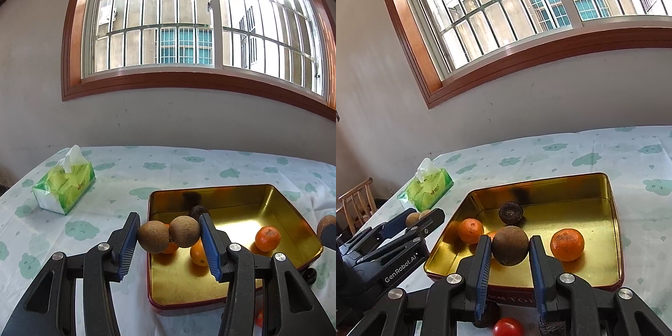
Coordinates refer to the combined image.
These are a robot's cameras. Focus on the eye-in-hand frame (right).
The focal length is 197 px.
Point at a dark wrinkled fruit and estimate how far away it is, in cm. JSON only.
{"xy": [511, 212], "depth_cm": 30.9}
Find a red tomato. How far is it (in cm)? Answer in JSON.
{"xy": [508, 331], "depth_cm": 15.5}
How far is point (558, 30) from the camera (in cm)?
52.0
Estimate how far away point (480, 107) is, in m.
0.768
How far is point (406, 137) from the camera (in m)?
1.124
